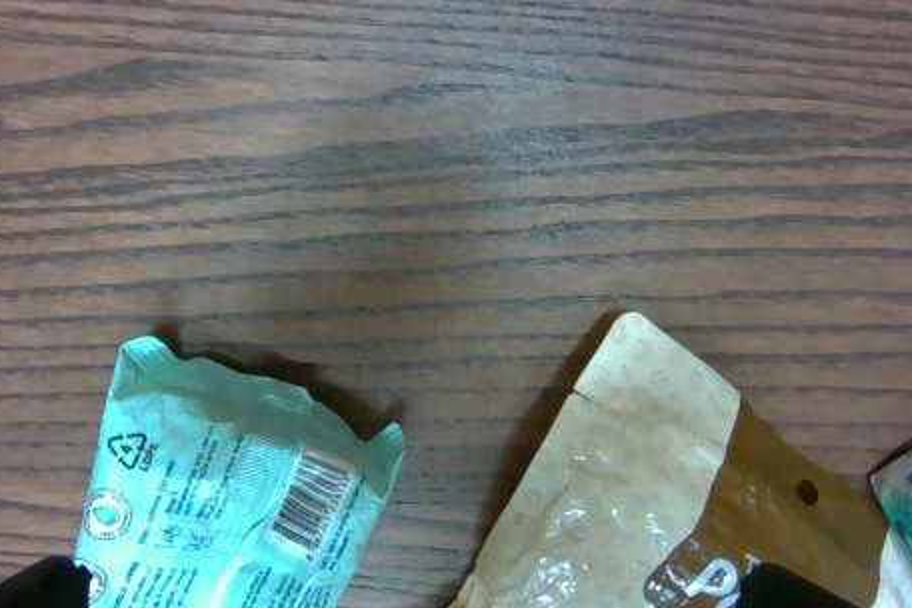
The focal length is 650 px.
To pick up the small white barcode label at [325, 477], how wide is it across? 14 mm.
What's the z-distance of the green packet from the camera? 166 mm.
